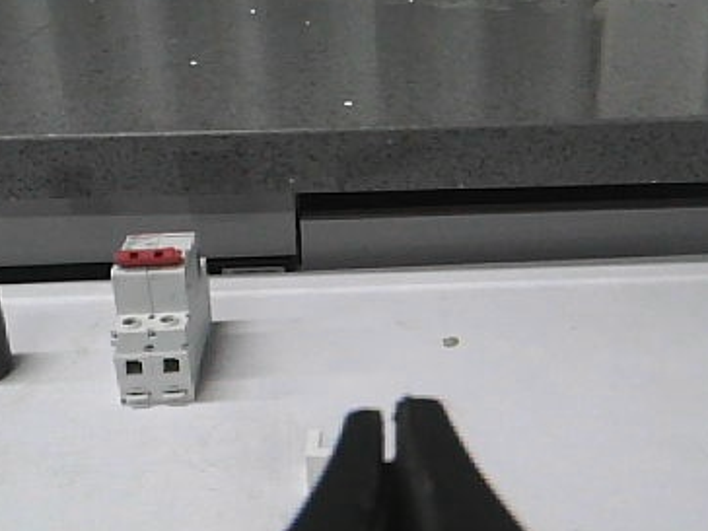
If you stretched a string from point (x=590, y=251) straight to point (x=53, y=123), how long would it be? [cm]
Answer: 33.8
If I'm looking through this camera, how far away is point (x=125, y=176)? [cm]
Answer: 55.8
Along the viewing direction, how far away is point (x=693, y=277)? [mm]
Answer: 575
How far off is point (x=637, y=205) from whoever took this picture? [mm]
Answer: 593
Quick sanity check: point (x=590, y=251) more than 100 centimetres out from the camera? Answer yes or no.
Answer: no
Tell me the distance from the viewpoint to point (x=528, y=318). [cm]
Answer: 54.0
